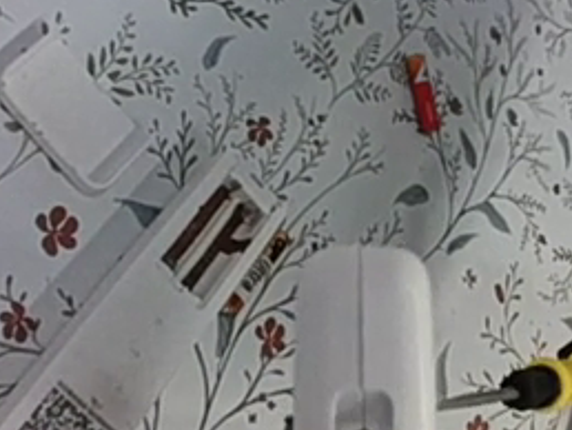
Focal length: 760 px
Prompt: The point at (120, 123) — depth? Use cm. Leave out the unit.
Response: 28.0

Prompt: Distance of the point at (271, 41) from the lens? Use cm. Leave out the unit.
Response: 34.0

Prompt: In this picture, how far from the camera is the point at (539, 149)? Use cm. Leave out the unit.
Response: 46.0

